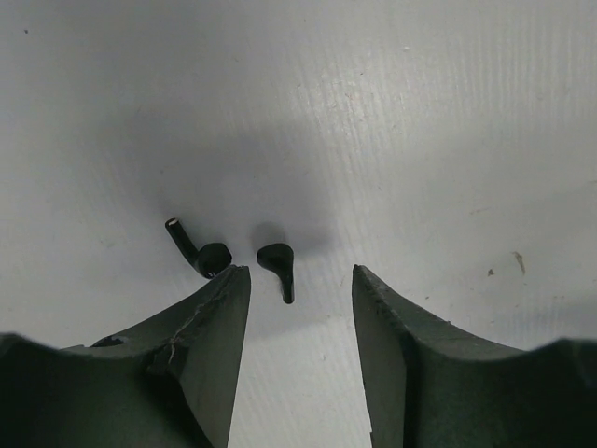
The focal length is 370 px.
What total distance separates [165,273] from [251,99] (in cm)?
8.6

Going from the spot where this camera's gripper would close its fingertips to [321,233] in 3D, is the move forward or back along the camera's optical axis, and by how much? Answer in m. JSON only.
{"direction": "forward", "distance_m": 0.019}

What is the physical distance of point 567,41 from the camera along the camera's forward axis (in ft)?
0.49

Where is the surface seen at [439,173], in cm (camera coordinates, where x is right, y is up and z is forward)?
(6.4, 2.5, 16.5)

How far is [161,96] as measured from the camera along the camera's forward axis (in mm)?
140

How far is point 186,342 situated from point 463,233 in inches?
5.77

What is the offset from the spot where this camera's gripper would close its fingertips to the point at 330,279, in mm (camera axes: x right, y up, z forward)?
(15, -7, 28)

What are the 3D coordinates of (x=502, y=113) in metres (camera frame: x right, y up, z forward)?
(0.089, 0.050, 0.158)

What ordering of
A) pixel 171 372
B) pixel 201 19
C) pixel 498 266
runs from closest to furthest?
pixel 171 372, pixel 201 19, pixel 498 266

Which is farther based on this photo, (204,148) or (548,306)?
(548,306)

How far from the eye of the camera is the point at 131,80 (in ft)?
0.45

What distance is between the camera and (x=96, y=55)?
0.433 feet

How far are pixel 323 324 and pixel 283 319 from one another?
2.1cm

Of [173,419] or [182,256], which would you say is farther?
[182,256]

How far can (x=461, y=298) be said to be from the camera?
0.19 meters

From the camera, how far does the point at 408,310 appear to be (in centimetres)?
9.4

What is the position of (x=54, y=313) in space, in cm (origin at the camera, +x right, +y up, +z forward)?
(-11.3, -3.9, 16.7)

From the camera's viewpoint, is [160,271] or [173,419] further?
[160,271]

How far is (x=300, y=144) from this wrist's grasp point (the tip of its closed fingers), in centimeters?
5.3

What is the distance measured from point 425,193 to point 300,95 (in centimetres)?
7.2

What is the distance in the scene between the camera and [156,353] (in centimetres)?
6.2

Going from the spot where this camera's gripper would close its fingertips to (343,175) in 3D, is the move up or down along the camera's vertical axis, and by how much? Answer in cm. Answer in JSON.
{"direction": "up", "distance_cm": 4.1}

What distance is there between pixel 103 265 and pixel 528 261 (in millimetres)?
208

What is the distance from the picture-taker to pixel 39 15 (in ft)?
0.41

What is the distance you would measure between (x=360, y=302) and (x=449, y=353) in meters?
0.07

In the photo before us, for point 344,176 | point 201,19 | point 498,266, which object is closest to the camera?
point 201,19

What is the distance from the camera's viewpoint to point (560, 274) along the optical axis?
194 mm
